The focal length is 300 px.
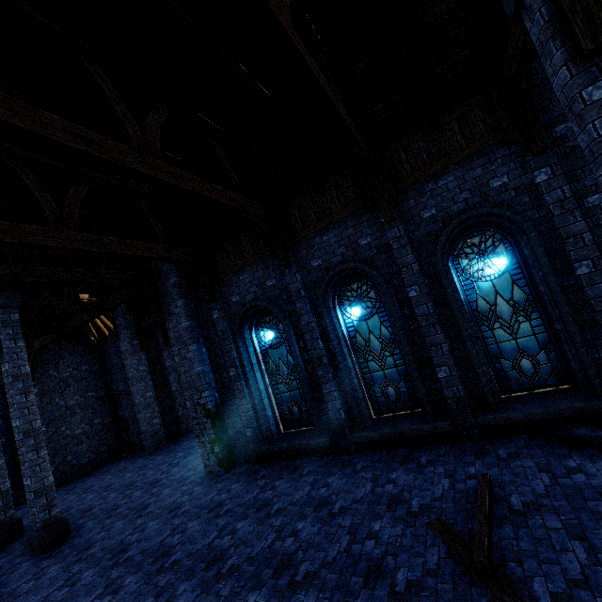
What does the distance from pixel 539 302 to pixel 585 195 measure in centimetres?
216

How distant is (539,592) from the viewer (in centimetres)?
317

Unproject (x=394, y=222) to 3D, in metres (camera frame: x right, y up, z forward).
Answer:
(2.24, 1.88, 7.20)

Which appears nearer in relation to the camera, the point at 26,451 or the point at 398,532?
the point at 398,532

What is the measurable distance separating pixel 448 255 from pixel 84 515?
13369mm

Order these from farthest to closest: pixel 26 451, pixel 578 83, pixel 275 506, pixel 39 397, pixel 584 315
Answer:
1. pixel 39 397
2. pixel 26 451
3. pixel 275 506
4. pixel 584 315
5. pixel 578 83

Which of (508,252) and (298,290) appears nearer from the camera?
(508,252)

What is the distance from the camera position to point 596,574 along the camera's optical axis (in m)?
3.17

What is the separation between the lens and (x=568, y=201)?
5.73 m

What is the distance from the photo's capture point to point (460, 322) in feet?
21.2

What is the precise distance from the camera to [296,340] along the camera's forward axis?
28.2 feet

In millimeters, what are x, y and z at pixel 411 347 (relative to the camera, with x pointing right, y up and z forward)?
(2613, -1101, 7117)

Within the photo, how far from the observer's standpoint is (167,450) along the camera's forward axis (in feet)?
49.6

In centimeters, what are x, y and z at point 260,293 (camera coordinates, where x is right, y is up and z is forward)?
(-124, 24, 912)

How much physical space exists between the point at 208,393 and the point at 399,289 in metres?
6.75

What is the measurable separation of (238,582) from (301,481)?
283cm

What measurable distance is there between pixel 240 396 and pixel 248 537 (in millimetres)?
4180

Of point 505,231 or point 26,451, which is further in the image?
point 26,451

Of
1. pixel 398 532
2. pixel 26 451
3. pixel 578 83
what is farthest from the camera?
pixel 26 451

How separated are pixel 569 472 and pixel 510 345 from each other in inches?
101

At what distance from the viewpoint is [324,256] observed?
26.7 feet

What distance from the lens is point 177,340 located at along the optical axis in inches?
399

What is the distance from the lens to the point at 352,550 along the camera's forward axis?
4574mm
